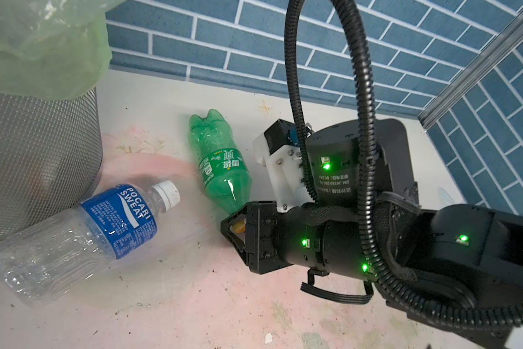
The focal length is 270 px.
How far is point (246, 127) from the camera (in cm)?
47.9
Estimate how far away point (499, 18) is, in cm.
57.5
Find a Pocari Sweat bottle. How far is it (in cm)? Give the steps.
Position in the image: (83, 239)
Edge pixels: (74, 208), (103, 269)
Apparent size = sqrt((103 - 74)**2 + (269 - 208)**2) = 68 px
Real size ~ 6.2 cm
Depth = focal length * real size / apparent size = 270 * 6.2 / 68 = 24.6 cm
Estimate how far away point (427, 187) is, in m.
0.61
